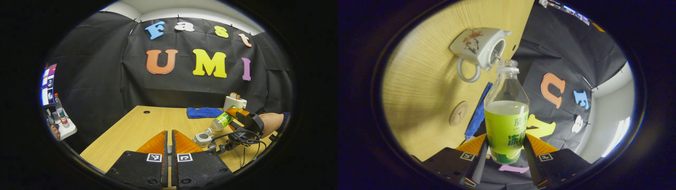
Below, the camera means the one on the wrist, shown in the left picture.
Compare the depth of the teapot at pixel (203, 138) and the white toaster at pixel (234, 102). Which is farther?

white toaster

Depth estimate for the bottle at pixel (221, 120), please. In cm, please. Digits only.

24.9

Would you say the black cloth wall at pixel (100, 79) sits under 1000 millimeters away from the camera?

Yes.

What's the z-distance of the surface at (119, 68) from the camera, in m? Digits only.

0.697

